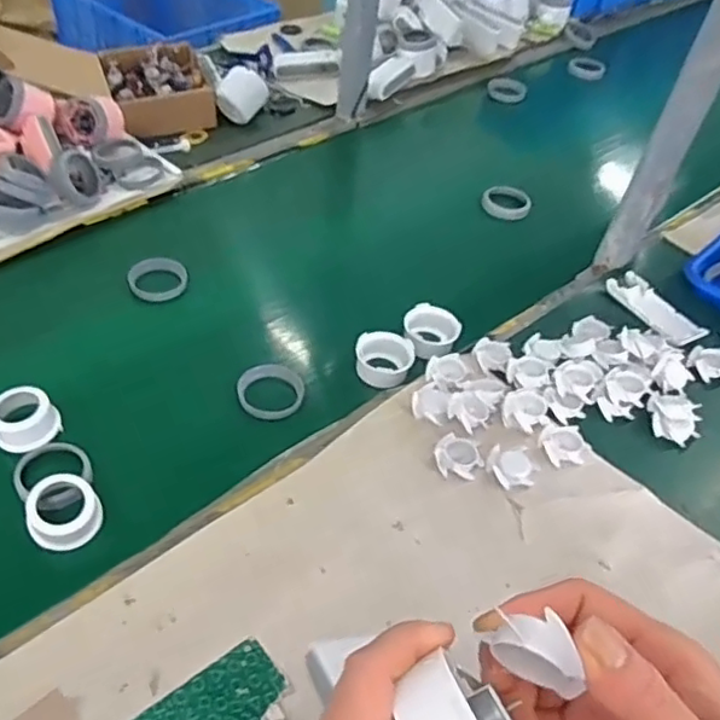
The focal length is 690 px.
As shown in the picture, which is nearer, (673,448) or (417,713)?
(417,713)

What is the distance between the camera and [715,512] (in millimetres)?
601

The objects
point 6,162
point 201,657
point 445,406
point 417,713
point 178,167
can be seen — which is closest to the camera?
point 417,713

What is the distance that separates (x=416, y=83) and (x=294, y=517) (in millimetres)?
774

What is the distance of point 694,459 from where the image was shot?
631 mm

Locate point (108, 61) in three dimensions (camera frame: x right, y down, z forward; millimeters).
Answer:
(-354, -415, 963)

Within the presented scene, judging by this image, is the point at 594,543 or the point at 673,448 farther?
the point at 673,448

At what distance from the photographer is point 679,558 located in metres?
0.54

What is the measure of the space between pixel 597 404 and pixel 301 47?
78.8 cm

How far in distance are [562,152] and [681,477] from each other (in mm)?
814

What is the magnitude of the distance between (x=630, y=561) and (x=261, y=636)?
0.28m

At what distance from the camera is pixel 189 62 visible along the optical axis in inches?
38.63

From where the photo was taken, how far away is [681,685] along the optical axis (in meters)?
0.25

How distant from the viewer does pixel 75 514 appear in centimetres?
48.4

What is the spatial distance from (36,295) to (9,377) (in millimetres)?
114

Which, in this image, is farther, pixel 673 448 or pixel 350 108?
pixel 350 108

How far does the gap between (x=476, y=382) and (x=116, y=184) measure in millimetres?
478

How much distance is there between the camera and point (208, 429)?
58.6 cm

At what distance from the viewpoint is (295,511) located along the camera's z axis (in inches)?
20.51

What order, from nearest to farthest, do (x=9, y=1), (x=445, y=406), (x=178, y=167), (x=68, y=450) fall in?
(x=68, y=450)
(x=445, y=406)
(x=178, y=167)
(x=9, y=1)

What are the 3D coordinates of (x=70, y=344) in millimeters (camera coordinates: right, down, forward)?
(-289, -15, 666)

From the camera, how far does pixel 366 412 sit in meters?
0.60

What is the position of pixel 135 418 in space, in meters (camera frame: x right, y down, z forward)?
(-0.189, 0.050, 0.563)
